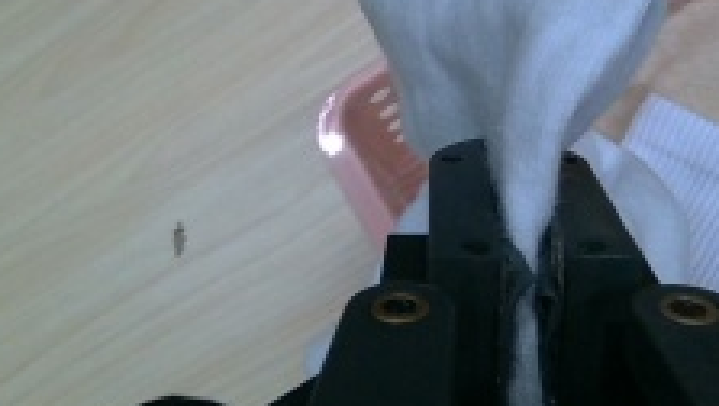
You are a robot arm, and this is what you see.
the spot at 659,85 further from lens than the spot at 17,27 no
how far is the spot at 491,220 from the spot at 17,27 in real life
[millimeters] 370
closer one? the spot at 446,259 / the spot at 78,262 spot at 446,259
Would you say the spot at 346,69 or the spot at 491,220 is farther from the camera? spot at 346,69
Estimate how far the spot at 78,262 lies from the spot at 133,78 in the physical scene. [millimeters] 94
